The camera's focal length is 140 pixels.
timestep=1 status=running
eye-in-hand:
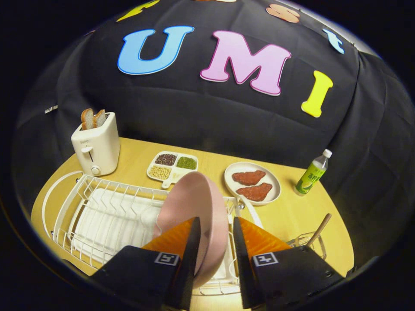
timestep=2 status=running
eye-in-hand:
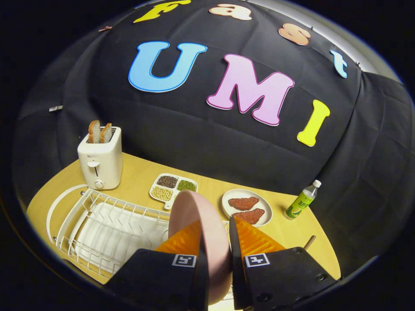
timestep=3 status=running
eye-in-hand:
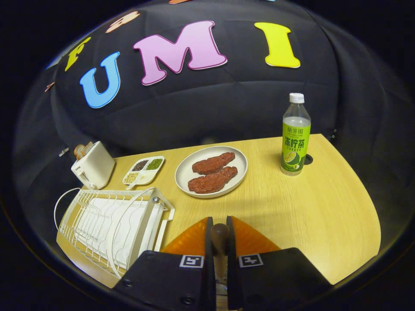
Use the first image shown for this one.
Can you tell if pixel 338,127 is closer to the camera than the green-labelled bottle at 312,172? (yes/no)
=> No
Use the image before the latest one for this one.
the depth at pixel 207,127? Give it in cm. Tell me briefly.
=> 57.7 cm.
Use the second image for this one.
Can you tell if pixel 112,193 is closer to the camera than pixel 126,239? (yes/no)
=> No
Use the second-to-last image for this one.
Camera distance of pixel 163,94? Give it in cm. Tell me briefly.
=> Close to 50.0 cm.
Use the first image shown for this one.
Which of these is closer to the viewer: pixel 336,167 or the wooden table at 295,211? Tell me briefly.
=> That's the wooden table at 295,211.
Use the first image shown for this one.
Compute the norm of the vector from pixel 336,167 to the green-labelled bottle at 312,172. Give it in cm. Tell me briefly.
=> About 54.4 cm apart.
